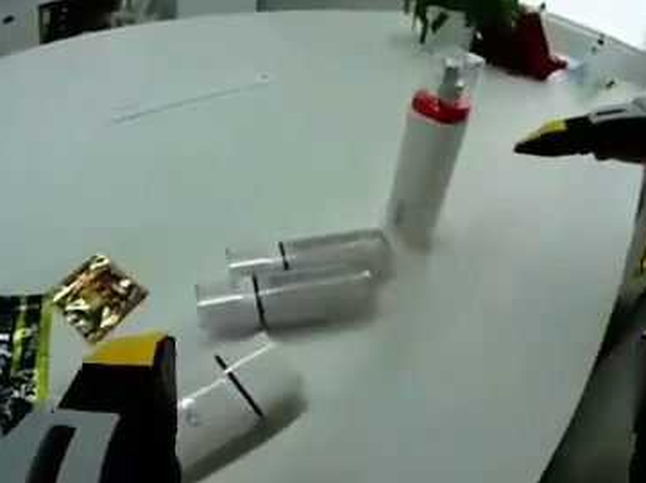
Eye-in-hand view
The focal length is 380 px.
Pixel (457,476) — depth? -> 18.3 cm
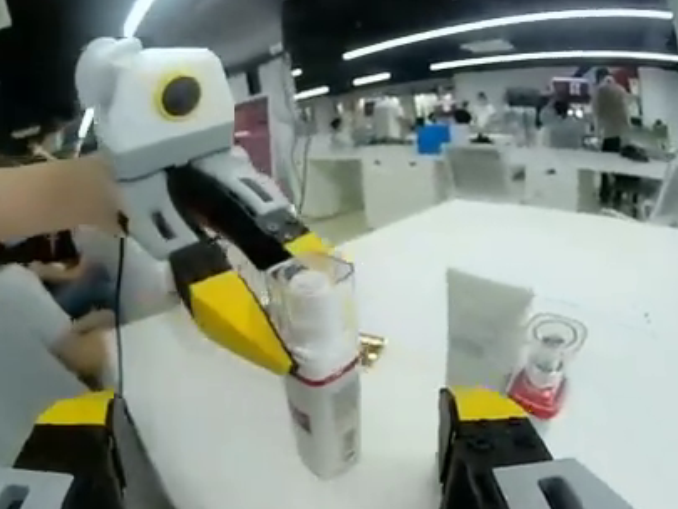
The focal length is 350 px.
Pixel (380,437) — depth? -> 31.9 cm
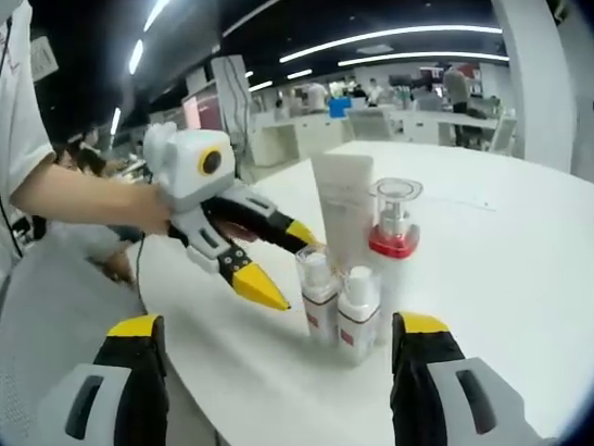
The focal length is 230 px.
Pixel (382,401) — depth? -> 15.7 cm
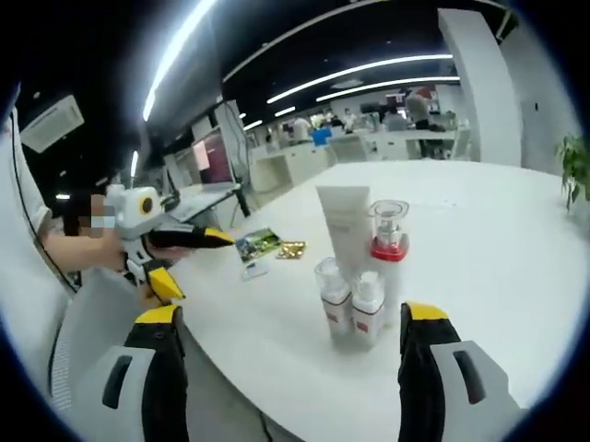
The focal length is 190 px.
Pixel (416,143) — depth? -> 197.3 cm
